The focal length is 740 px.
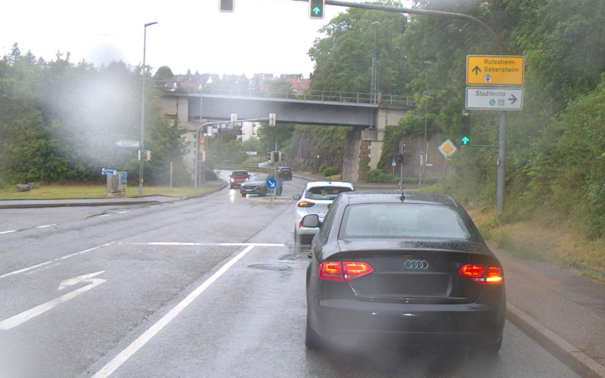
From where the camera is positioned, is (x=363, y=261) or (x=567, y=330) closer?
(x=363, y=261)

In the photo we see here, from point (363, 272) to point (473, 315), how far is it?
91cm

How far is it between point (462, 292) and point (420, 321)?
393 millimetres

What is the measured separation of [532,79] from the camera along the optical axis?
2339 cm

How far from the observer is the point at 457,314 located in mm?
5702

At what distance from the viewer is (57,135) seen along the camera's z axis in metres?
61.4

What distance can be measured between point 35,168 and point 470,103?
4591cm

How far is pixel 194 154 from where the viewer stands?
76.8 metres

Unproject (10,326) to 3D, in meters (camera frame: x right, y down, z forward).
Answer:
(-2.96, 1.34, 7.76)

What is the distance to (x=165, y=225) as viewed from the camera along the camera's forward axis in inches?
938

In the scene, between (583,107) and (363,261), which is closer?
(363,261)

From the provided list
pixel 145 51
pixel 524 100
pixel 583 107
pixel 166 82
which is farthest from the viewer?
pixel 166 82

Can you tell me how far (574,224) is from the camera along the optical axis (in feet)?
53.4

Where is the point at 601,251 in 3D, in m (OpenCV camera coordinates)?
(5.26, 1.06, 12.76)

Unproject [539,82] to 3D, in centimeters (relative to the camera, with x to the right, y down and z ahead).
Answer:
(657, -282, 2008)

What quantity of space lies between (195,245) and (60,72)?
173ft

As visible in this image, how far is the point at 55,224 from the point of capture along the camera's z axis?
24.5 metres

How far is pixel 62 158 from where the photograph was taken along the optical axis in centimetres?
6008

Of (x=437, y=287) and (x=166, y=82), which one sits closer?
(x=437, y=287)

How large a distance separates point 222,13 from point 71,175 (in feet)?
143

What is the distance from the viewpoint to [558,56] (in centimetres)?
1967

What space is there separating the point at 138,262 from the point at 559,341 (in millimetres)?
9246

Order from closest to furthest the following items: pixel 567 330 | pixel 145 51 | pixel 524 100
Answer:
pixel 567 330
pixel 524 100
pixel 145 51
